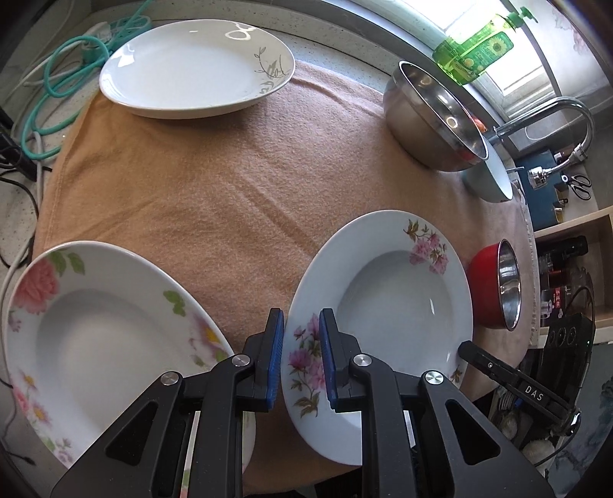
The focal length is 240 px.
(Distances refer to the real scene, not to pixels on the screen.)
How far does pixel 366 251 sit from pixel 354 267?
0.56 inches

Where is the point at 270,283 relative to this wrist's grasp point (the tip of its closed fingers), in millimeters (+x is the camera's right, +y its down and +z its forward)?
(-20, -17, 19)

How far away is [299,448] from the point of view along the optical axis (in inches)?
5.24

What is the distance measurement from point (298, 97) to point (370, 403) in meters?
0.238

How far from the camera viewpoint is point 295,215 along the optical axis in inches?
6.45

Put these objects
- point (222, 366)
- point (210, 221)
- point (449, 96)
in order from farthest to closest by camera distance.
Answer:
1. point (449, 96)
2. point (210, 221)
3. point (222, 366)

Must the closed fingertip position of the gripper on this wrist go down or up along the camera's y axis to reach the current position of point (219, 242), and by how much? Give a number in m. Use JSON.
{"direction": "up", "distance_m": 0.043}

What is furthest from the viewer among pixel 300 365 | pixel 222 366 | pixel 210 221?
pixel 210 221

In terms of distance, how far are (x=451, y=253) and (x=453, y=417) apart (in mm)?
165

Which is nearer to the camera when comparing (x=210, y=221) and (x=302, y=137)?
(x=210, y=221)

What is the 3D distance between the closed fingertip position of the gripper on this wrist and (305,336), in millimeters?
13

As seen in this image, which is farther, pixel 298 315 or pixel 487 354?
pixel 487 354

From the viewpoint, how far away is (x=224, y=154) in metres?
0.153

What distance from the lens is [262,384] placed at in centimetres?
7.2

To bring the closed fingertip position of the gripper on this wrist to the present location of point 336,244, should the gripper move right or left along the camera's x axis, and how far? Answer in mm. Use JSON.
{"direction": "right", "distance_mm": 20}

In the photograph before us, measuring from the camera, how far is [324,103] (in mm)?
202

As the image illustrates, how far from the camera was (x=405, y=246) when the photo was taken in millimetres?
164

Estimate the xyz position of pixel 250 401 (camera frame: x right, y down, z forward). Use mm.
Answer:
(-17, 49, 66)

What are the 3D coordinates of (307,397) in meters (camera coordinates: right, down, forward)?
(0.003, 0.080, 0.116)

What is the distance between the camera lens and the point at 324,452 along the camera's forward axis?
109 millimetres

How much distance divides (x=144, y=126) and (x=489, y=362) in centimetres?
35.2

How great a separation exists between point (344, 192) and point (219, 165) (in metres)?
0.099

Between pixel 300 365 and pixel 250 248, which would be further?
pixel 250 248

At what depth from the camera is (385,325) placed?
16.4cm

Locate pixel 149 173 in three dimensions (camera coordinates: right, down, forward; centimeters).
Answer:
(-10.4, -5.5, 12.9)

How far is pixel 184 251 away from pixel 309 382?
108 millimetres

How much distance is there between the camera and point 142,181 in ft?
0.415
